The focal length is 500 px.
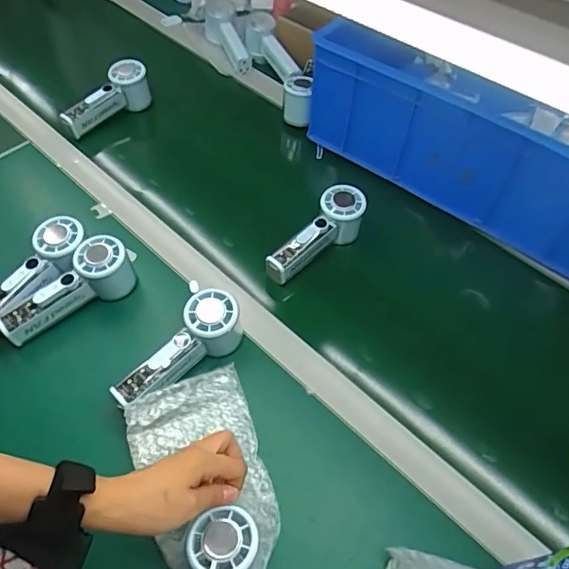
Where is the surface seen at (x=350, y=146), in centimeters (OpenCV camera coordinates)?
(9.7, -20.3, 74.1)

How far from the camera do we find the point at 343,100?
704mm

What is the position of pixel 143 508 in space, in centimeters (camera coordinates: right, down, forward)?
(-10.3, 16.4, 36.8)

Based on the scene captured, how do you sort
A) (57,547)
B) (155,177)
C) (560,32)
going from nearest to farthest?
(560,32) → (57,547) → (155,177)

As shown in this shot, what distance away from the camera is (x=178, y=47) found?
0.952 metres

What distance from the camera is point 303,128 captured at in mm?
810

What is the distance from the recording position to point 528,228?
0.633 m

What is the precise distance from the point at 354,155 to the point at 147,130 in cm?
35.4

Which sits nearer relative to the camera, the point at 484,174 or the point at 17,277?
the point at 17,277

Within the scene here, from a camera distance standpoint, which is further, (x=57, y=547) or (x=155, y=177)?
(x=155, y=177)

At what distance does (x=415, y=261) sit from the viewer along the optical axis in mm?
660

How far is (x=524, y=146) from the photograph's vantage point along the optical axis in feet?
1.929

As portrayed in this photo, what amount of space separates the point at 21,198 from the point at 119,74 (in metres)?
0.241

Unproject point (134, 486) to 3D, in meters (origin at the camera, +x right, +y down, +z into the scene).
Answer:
(-0.111, 0.150, 0.373)

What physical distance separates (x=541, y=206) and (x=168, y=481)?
519 millimetres

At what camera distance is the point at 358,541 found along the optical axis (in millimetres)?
472

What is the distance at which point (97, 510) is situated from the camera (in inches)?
14.09

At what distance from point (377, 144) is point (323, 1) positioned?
1.511ft

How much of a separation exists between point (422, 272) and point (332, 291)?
0.119 meters

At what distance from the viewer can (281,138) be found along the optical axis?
872mm

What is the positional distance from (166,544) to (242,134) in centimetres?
71.9

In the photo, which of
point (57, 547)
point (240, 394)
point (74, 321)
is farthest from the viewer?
point (74, 321)
